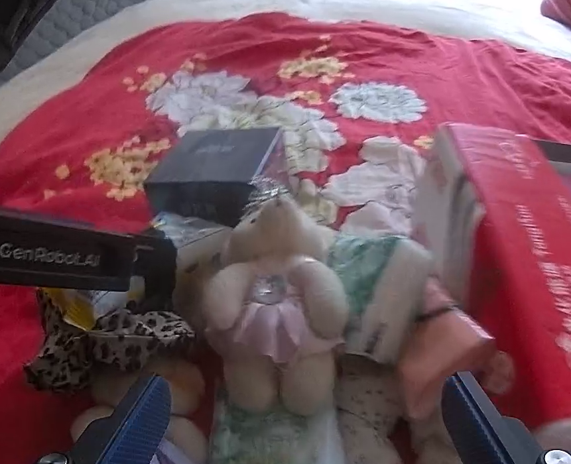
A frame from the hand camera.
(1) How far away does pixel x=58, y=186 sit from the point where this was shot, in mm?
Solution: 348 mm
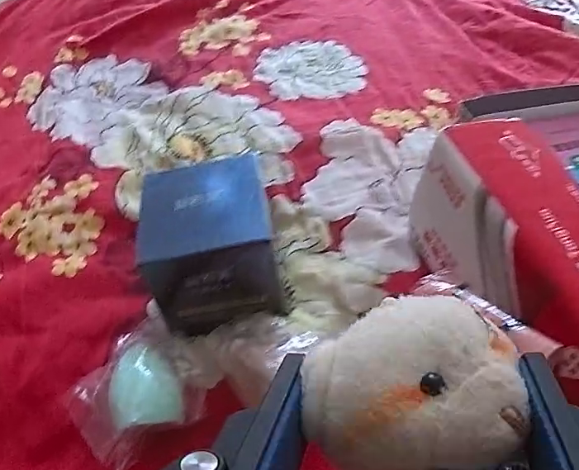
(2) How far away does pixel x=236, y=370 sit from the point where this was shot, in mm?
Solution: 259 mm
